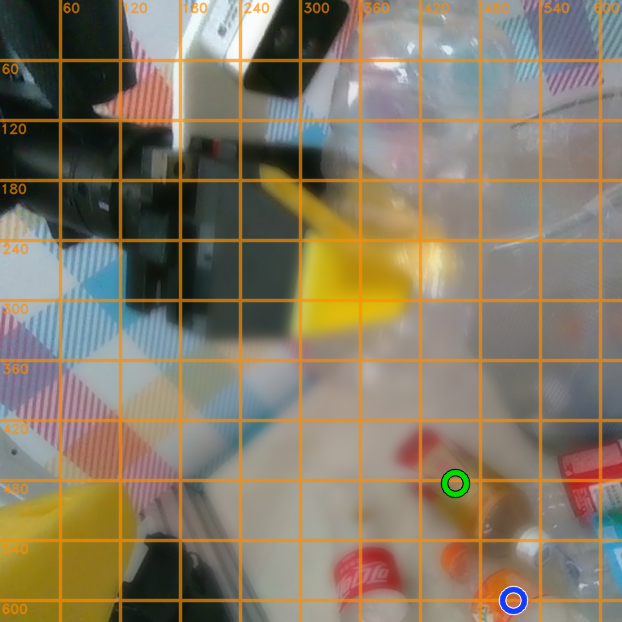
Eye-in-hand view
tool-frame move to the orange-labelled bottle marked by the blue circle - Right by 99 millimetres, down by 285 millimetres, forward by 175 millimetres.
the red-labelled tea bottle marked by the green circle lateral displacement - Right by 70 millimetres.
